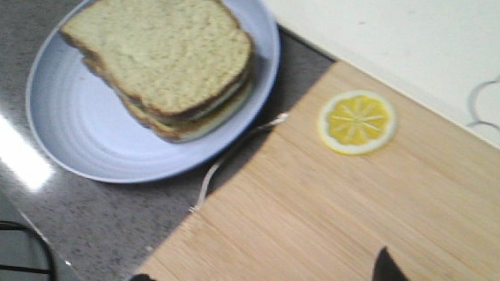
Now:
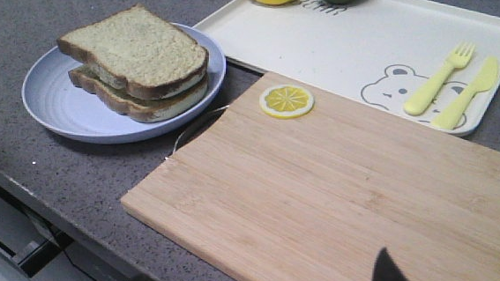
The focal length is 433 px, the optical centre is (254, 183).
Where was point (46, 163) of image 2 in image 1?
[60, 194]
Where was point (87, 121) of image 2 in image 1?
[106, 132]
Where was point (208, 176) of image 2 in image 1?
[238, 249]
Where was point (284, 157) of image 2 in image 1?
[340, 225]
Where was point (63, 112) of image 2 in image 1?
[81, 116]
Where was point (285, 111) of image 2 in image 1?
[350, 144]
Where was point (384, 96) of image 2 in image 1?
out of view
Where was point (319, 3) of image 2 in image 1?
out of view
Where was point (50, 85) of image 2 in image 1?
[66, 74]
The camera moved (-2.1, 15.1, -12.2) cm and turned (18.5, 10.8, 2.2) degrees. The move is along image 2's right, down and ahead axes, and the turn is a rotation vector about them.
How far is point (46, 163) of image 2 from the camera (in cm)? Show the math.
Match in image 1: (60, 194)
Lens distortion: small
With the camera's turn undone = (60, 194) rotated by (-18.5, -10.8, -2.2) degrees = (-64, 362)
Parallax in y = 362 − 163 = 199 px
Pixels from centre = 362 − 183 = 179 px
Depth = (focal length × move down − pixels from centre × move ahead) ÷ parallax = (433 × 15.1 − 179 × (-12.2)) ÷ 199 = (6538.3 − (-2183.8)) ÷ 199 = 8722.1 ÷ 199 = 43.8 cm
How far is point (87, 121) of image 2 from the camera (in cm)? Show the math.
Match in image 1: (106, 132)
Lens distortion: small
With the camera's turn undone = (106, 132) rotated by (-18.5, -10.8, -2.2) degrees = (4, 284)
Parallax in y = 284 − 121 = 163 px
Pixels from centre = 284 − 183 = 101 px
Depth = (focal length × move down − pixels from centre × move ahead) ÷ parallax = (433 × 15.1 − 101 × (-12.2)) ÷ 163 = (6538.3 − (-1232.2)) ÷ 163 = 7770.5 ÷ 163 = 47.7 cm
